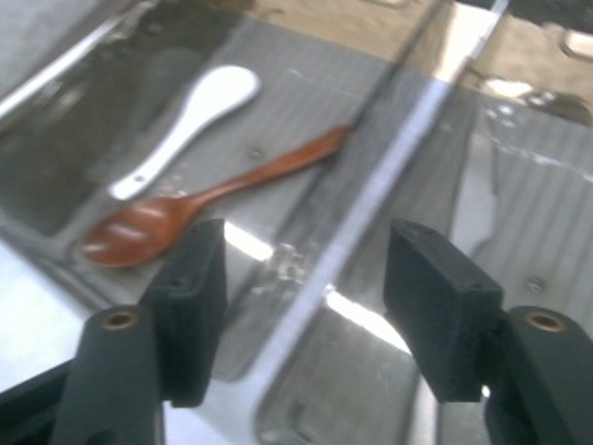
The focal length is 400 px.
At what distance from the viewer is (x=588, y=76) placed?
0.818 ft

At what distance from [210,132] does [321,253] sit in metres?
0.122

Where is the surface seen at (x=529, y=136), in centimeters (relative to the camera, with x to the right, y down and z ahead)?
(14.1, -5.3, 25.5)

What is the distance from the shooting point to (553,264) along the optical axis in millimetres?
221

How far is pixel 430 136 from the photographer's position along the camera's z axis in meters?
0.263

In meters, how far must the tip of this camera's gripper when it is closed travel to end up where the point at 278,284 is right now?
0.125

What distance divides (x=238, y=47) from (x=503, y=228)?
0.233m

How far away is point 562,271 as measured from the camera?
0.219m

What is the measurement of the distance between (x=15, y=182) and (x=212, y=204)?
112 millimetres

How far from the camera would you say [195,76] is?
12.16 inches

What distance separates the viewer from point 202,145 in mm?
282

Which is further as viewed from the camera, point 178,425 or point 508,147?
point 508,147

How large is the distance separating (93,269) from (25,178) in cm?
6.9

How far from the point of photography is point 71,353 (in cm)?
23.2

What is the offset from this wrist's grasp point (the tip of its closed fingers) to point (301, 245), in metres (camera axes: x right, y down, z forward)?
(0.001, 0.007, 0.129)

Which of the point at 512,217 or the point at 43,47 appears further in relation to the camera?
the point at 43,47

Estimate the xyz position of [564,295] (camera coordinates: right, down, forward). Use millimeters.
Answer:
(136, 37, 214)

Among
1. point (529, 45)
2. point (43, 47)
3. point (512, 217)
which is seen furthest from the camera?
point (43, 47)

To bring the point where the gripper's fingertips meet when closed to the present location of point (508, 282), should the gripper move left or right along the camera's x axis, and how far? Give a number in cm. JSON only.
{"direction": "right", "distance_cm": 11.0}

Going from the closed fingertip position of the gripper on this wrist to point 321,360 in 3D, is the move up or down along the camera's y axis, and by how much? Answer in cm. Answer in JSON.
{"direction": "down", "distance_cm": 6.6}

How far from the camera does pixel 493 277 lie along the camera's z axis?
0.222 m

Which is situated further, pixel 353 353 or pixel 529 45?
pixel 529 45

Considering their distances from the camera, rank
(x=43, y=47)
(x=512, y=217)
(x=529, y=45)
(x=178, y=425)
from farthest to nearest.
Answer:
(x=43, y=47) → (x=529, y=45) → (x=512, y=217) → (x=178, y=425)

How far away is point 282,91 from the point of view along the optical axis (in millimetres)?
294

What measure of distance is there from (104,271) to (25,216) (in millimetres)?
57

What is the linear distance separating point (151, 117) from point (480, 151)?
22.8 cm

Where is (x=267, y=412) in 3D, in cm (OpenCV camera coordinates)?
(-1.5, 9.8, 20.7)
